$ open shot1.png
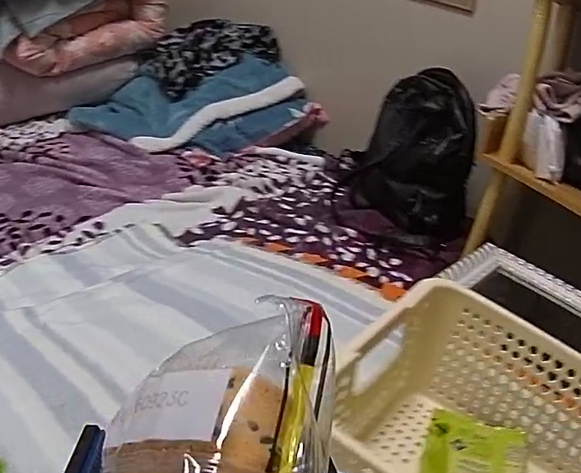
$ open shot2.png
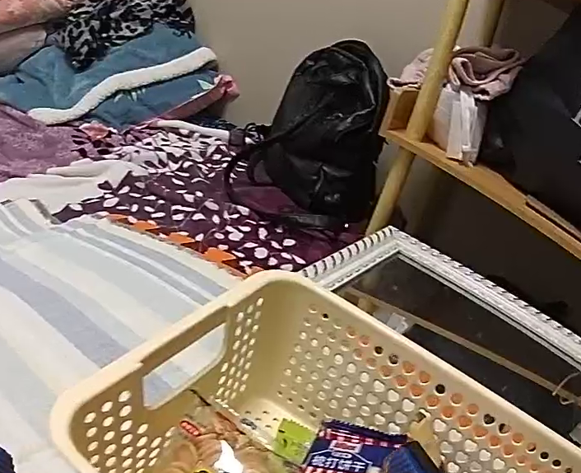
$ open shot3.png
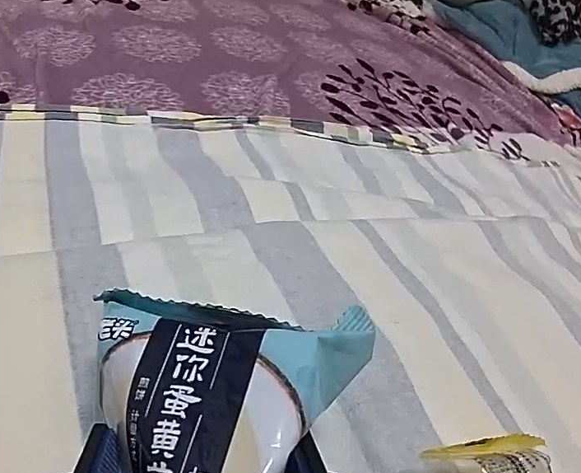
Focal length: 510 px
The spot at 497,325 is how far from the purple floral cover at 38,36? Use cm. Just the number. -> 50
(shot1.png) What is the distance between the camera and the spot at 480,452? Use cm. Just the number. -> 31
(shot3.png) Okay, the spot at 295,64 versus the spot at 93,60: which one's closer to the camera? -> spot at 93,60
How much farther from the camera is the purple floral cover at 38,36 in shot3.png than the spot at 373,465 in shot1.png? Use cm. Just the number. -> 25
